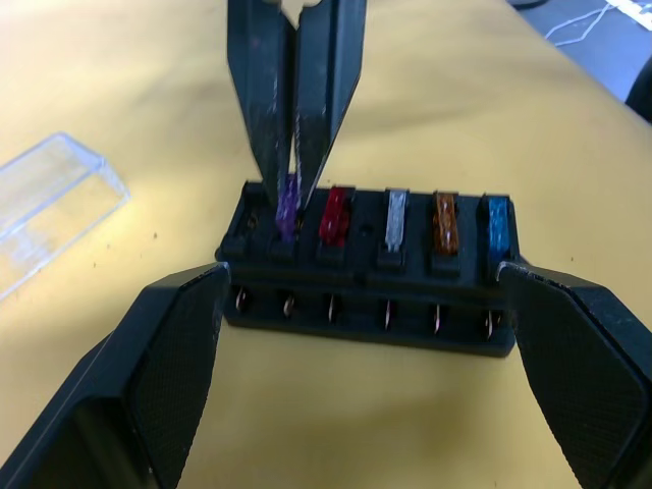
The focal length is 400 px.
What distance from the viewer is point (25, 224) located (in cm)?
17.4

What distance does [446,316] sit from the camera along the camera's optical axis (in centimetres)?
12.2

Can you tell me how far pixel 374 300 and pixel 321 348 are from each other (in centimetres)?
2.7

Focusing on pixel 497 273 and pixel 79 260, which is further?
pixel 79 260

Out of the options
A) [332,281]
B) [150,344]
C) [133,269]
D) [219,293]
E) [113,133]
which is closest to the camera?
[150,344]

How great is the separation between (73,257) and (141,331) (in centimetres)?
12.5

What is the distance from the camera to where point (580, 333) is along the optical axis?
0.069 metres

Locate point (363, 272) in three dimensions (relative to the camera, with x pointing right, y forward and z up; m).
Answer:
(0.011, 0.117, -0.009)

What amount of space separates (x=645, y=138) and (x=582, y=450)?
0.549 ft

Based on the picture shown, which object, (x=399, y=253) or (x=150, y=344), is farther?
(x=399, y=253)

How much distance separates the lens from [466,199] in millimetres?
130

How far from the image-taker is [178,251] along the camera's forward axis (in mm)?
161

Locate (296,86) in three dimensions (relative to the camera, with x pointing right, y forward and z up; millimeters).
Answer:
(-7, 102, 39)

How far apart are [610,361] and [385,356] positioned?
75mm

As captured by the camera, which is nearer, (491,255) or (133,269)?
(491,255)

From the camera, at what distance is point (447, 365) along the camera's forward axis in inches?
4.96

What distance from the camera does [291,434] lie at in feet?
0.378

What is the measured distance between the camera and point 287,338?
136 mm

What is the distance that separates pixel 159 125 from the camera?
0.686ft

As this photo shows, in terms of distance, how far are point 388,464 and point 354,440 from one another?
0.011m

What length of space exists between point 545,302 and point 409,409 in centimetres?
5.8

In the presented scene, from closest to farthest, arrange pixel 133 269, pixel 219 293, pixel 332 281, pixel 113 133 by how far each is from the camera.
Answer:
pixel 219 293, pixel 332 281, pixel 133 269, pixel 113 133

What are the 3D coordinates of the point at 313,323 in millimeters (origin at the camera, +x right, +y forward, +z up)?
(-4, 131, -27)
